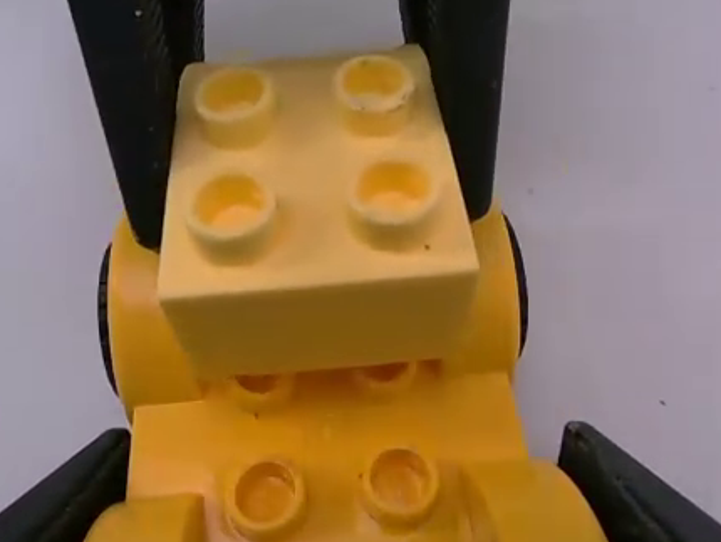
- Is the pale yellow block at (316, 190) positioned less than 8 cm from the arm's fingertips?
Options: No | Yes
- Yes
